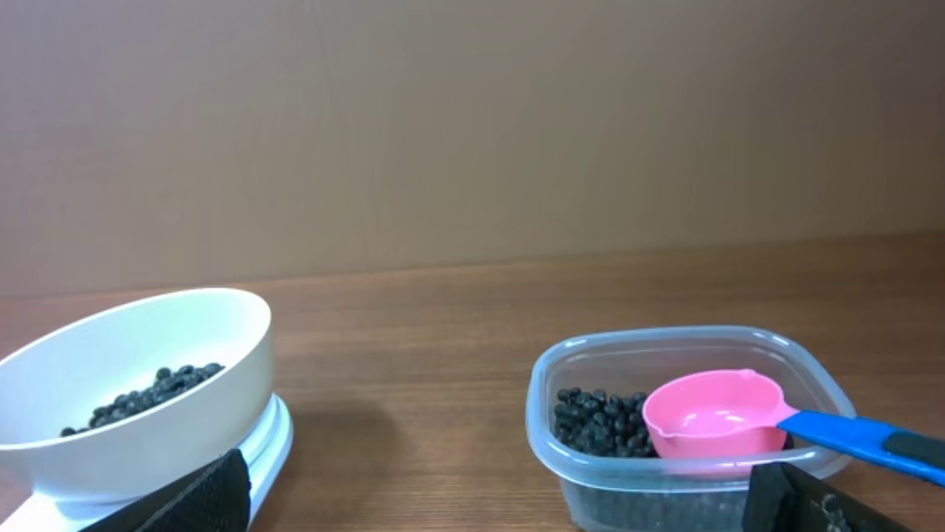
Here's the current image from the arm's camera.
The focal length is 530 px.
How far forward of the tool tip is the pink scoop @ (718, 414), along the tool axis? No need to be exact.
17 cm
my fingertips and the white bowl @ (129, 391): how far apart? No need to be exact.
39 cm
left or right of the gripper, the pink scoop @ (718, 414)?
Right
